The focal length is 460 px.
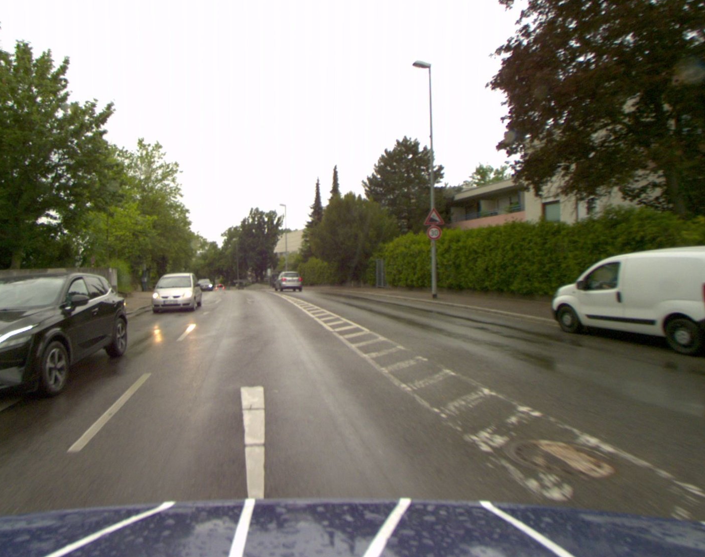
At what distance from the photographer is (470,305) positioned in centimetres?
1847

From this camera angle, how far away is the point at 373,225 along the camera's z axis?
36304mm

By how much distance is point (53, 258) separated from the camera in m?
22.4

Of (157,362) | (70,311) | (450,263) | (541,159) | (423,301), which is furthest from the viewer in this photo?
(450,263)

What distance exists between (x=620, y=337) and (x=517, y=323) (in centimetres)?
304

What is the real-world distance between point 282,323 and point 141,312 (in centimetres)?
836

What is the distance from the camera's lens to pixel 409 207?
41217 millimetres

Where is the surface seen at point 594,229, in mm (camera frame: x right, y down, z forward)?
(6844, -1472, 15506)

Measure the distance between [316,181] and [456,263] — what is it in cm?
3710

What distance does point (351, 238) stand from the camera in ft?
118

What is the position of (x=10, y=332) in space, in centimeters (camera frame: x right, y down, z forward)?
(-403, 66, 470)

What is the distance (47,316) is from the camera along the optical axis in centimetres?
546

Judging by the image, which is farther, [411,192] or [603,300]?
[411,192]

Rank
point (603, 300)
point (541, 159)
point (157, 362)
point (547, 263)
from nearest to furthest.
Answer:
1. point (157, 362)
2. point (603, 300)
3. point (547, 263)
4. point (541, 159)

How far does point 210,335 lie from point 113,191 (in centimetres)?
1300

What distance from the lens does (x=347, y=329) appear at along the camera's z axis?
11701mm

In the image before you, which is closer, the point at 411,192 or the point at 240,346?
the point at 240,346

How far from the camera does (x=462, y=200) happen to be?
45.0 metres

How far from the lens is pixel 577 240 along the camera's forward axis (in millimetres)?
15513

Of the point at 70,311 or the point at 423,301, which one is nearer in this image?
the point at 70,311

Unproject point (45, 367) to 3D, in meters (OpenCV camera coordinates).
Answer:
(-3.73, 1.09, 4.94)

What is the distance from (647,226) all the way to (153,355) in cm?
1257

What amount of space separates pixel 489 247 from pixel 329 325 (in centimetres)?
1011
